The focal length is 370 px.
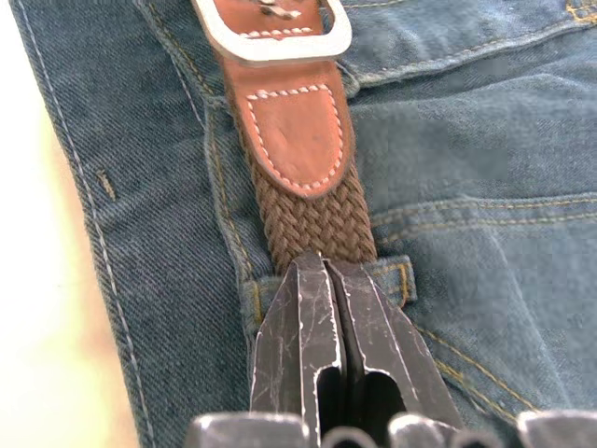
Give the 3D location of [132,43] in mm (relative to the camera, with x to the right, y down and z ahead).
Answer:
(-54, -58, 118)

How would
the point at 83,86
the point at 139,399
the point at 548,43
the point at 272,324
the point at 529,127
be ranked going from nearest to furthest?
the point at 272,324 → the point at 139,399 → the point at 83,86 → the point at 529,127 → the point at 548,43

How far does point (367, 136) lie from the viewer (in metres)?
0.120

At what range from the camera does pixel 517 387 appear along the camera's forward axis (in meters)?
0.099

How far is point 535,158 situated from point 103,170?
0.146 meters

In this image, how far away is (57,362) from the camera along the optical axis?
89mm

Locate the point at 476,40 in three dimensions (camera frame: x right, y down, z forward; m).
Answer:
(0.069, -0.071, 0.143)

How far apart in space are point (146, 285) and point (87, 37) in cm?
8.3

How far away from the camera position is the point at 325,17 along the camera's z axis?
0.116 m

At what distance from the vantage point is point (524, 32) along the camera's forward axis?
5.98 inches

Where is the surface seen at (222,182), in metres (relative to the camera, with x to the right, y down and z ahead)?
(-0.022, -0.011, 0.106)

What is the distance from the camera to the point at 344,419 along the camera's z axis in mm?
61

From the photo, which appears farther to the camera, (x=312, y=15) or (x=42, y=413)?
(x=312, y=15)

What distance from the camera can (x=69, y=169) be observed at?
0.337 feet

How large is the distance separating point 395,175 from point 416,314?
43mm

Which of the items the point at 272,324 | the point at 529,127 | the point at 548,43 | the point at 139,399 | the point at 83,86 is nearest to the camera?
the point at 272,324

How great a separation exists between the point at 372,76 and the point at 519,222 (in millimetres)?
71

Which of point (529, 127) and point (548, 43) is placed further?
point (548, 43)

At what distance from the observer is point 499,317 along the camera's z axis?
0.105 metres

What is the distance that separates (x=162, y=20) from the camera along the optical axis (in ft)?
0.387

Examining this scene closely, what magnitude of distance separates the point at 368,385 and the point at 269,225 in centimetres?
5.2

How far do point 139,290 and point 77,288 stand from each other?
16 millimetres

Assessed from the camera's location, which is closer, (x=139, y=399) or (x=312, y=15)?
(x=139, y=399)
